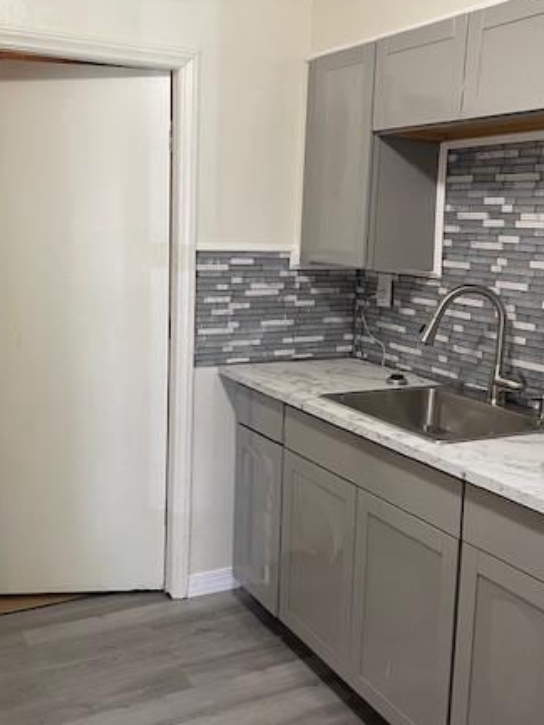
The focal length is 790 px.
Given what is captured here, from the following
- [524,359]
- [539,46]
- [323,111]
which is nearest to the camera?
[539,46]

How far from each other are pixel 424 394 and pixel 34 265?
1.44 metres

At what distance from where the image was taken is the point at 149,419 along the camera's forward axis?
304cm

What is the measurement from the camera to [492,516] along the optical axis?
1.80m

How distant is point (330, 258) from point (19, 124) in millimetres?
1178

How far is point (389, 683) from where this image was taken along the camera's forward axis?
220 centimetres

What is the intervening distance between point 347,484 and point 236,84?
1526 mm

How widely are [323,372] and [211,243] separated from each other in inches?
24.9

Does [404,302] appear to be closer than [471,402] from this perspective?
No

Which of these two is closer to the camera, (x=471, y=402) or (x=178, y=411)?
(x=471, y=402)

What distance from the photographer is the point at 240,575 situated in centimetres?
307

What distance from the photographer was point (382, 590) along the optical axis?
222 cm

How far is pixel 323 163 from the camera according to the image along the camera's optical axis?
113 inches

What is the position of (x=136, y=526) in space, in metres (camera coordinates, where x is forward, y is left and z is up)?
(3.09, 0.53, -0.63)

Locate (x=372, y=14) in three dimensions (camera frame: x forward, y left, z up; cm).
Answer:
(270, -34, 119)

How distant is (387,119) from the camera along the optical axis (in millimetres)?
2511

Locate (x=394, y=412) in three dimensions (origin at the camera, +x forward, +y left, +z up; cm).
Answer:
(267, -41, -17)

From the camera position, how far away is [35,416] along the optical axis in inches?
115

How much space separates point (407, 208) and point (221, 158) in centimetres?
72

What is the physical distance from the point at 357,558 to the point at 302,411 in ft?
1.65

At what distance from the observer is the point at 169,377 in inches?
119

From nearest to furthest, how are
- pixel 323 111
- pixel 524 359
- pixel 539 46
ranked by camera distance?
pixel 539 46 → pixel 524 359 → pixel 323 111

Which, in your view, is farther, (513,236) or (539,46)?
(513,236)
